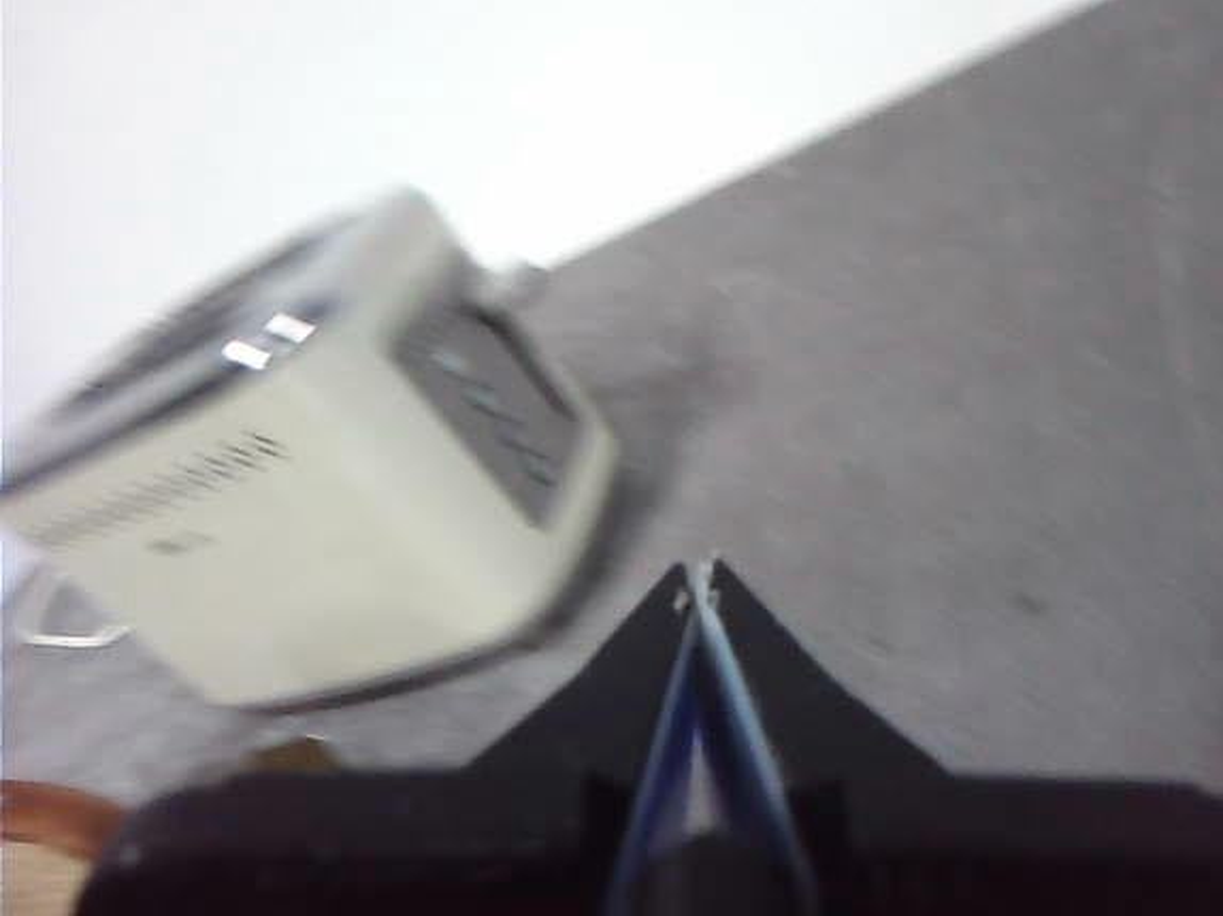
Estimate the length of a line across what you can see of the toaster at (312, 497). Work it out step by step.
True size ≈ 23.5 cm
Edges: (129, 629), (531, 342)
Size in pixels = √((531 - 129)² + (629 - 342)²) = 494 px
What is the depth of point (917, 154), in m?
0.640
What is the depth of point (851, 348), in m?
0.491
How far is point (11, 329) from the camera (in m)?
0.957
